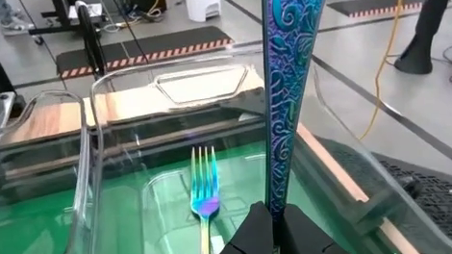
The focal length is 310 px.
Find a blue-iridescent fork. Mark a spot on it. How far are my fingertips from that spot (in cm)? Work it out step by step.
Where the fingertips would meet: at (266, 219), depth ≈ 10.9 cm
Blue-iridescent fork: at (204, 167), depth ≈ 30.0 cm
Forward = object depth - fingertip depth = 30.0 - 10.9 = 19.1 cm
Right of the fingertips ≈ -4.1 cm
Down from the fingertips ≈ -1.7 cm
Distance = sqrt(forward^2 + right^2 + down^2) = sqrt(19.1^2 + (-4.1)^2 + (-1.7)^2) = 19.6 cm
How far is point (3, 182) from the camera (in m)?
0.287
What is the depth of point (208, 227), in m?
0.248
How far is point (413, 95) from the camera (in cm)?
207.6
